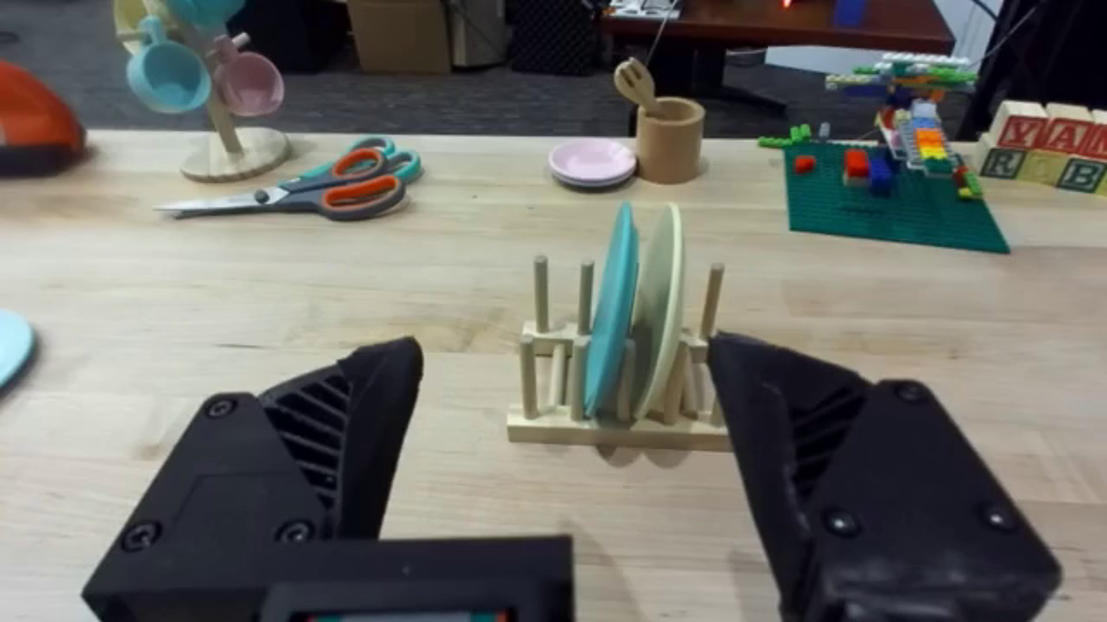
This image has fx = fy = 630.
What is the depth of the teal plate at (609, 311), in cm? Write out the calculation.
Physical size ≈ 10.1 cm
Opposite edges: (594, 416), (632, 212)
Apparent size = sqrt((632 - 594)^2 + (416 - 212)^2) = 208 px
Depth = focal length * physical size / apparent size = 630 * 10.1 / 208 = 30.6 cm
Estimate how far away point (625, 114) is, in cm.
274.1
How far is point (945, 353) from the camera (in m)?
0.399
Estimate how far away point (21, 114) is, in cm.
57.1
